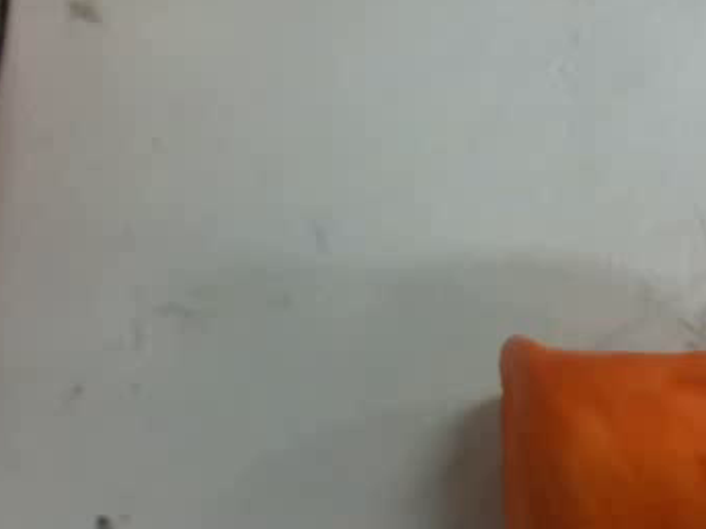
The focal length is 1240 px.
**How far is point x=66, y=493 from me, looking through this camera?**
About 25cm.

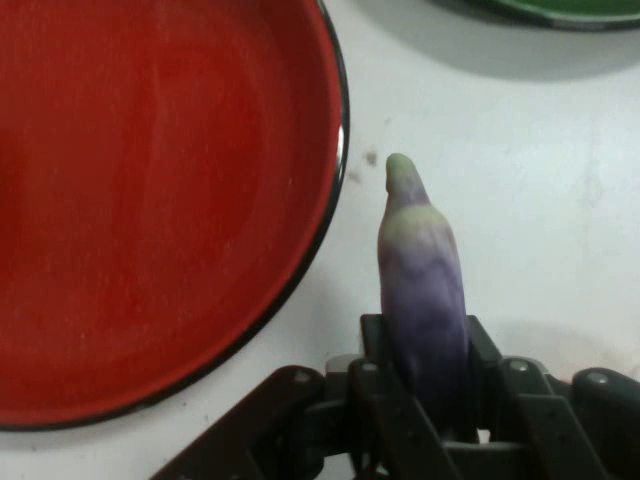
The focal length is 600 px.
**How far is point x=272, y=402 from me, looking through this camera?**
About 12cm.

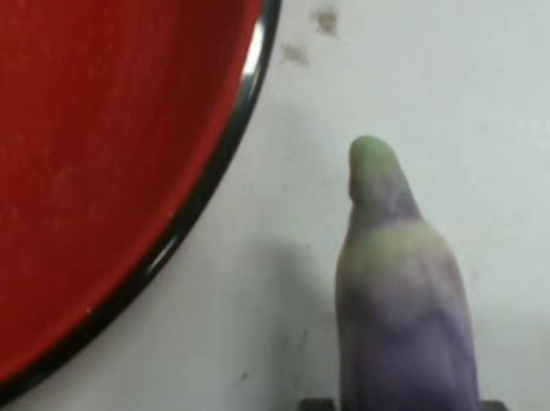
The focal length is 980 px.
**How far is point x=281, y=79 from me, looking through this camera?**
About 24cm.

